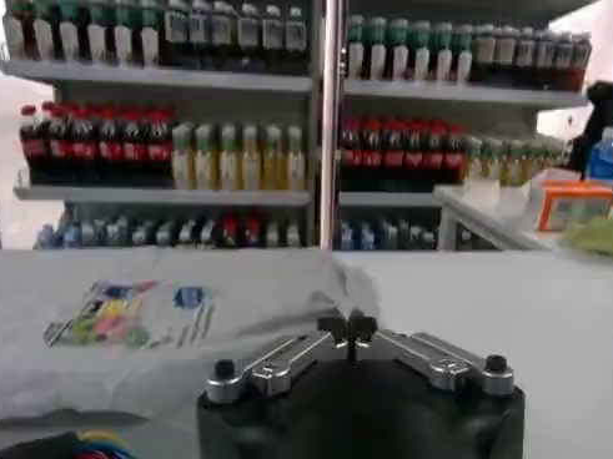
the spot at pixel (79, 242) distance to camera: 134.7 cm.
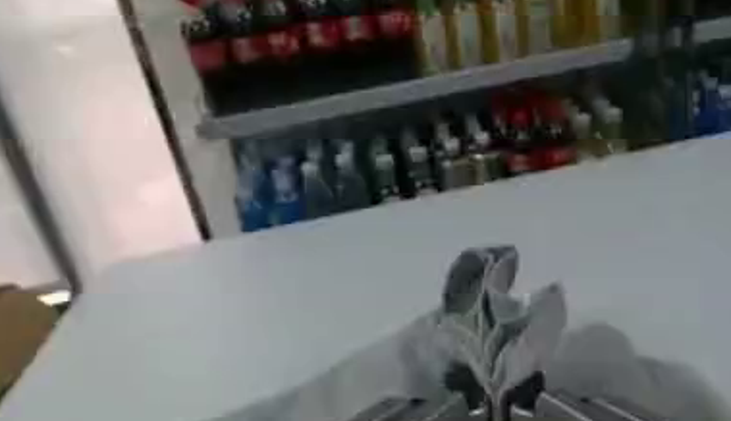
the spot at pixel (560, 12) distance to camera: 124.1 cm.
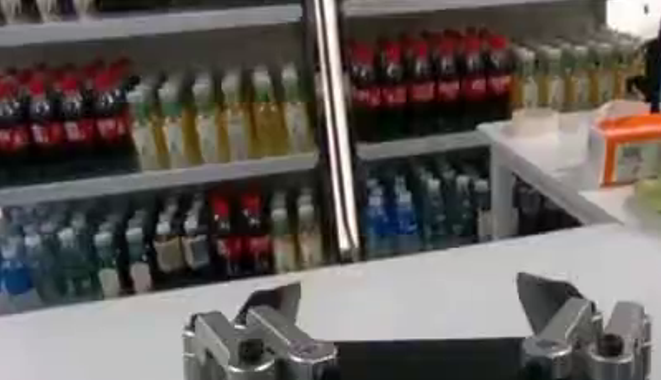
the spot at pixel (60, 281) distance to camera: 142.2 cm.
